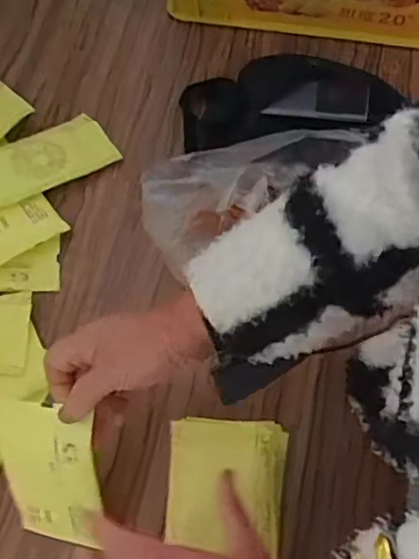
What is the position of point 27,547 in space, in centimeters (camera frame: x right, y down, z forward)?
(-16.4, 24.1, 56.6)

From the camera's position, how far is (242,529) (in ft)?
1.429

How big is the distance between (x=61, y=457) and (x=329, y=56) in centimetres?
56.4

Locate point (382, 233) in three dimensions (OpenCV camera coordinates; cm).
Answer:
(10.6, -2.8, 36.0)

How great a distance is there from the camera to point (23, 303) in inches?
25.13

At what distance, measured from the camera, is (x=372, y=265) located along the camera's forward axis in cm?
37.1

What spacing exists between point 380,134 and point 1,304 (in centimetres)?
43.4

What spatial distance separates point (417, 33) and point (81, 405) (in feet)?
1.894

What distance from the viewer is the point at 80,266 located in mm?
655

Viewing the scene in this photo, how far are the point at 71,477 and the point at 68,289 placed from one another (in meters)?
0.221

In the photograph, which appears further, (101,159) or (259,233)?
(101,159)

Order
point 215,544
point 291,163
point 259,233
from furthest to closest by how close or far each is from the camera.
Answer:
point 291,163 > point 215,544 > point 259,233

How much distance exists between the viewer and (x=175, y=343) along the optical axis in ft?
1.400

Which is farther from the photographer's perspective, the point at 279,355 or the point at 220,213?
the point at 220,213

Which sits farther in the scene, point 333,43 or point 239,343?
point 333,43

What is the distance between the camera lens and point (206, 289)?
1.332 feet

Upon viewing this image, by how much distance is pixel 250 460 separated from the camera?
50.6cm

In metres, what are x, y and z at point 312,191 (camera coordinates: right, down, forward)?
(0.068, -0.058, 0.388)

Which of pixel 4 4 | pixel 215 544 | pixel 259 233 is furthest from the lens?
pixel 4 4

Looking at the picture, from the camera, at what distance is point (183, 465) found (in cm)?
51.2

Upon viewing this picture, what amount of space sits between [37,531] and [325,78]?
21.88 inches

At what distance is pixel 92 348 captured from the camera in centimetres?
43.8

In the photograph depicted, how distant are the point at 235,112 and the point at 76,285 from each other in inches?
10.19
